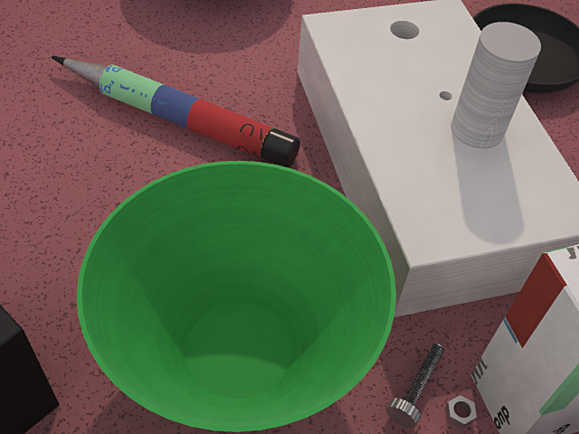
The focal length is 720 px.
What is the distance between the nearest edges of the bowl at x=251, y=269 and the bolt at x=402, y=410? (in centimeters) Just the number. 2.8
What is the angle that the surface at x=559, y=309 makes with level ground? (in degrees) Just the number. 90
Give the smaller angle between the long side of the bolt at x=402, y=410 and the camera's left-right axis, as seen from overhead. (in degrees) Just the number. 58
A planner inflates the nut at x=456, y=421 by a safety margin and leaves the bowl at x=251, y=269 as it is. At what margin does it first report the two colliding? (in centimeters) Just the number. 4.7
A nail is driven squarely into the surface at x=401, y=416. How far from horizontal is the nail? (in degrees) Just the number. 0
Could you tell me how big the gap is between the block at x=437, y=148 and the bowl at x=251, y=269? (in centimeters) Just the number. 1.8
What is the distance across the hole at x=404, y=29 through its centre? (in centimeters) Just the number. 1.4
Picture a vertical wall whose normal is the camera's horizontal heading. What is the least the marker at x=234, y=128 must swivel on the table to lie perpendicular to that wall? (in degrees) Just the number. 68
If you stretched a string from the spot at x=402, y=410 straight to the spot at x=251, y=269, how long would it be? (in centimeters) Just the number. 7.7
